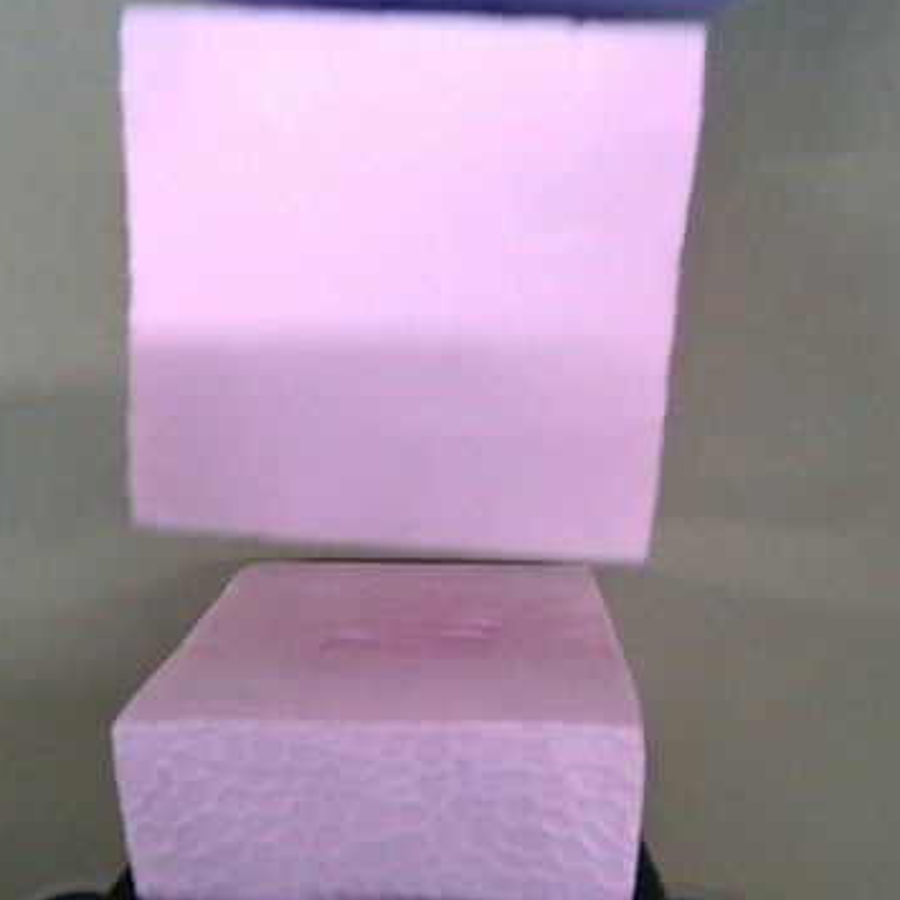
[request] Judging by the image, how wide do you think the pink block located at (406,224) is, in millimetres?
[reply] 58
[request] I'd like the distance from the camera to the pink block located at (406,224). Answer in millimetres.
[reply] 104
